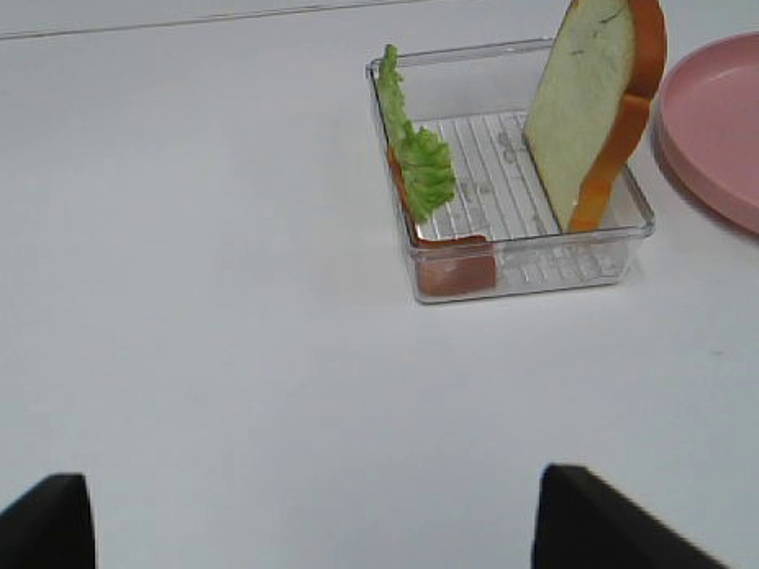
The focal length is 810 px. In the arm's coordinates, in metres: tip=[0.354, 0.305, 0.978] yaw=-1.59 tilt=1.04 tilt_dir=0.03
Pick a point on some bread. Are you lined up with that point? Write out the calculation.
Bread: at (587, 115)
Going straight down, the gripper lands: below the image
Gap right in the image: about 0.149 m
Gap up in the image: about 0.325 m
Image right, in the arm's axes = (cos(yaw), sin(yaw)) = (cos(-1.59), sin(-1.59)) = (-0.019, -1.000)
Image up, in the arm's axes = (-sin(yaw), cos(yaw)) = (1.000, -0.019)
Move = gap right * image right + gap up * image up = 0.149 * (-0.019, -1.000) + 0.325 * (1.000, -0.019) = (0.322, -0.155) m
Goal = tip + move = (0.354, 0.305) + (0.322, -0.155) = (0.676, 0.150) m
Distance to move = sqrt(0.322^2 + (-0.155)^2) = 0.357 m
Lined up (within 0.02 m)? 0.357 >= 0.02, so no
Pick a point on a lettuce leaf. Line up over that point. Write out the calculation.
Lettuce leaf: at (420, 151)
Going straight down, the gripper lands: below the image
Gap right in the image: about 0.057 m
Gap up in the image: about 0.331 m
Image right, in the arm's axes = (cos(yaw), sin(yaw)) = (cos(-1.59), sin(-1.59)) = (-0.019, -1.000)
Image up, in the arm's axes = (-sin(yaw), cos(yaw)) = (1.000, -0.019)
Move = gap right * image right + gap up * image up = 0.057 * (-0.019, -1.000) + 0.331 * (1.000, -0.019) = (0.330, -0.063) m
Goal = tip + move = (0.354, 0.305) + (0.330, -0.063) = (0.684, 0.242) m
Distance to move = sqrt(0.330^2 + (-0.063)^2) = 0.336 m
Lined up already (within 0.02 m)? 0.336 >= 0.02, so no
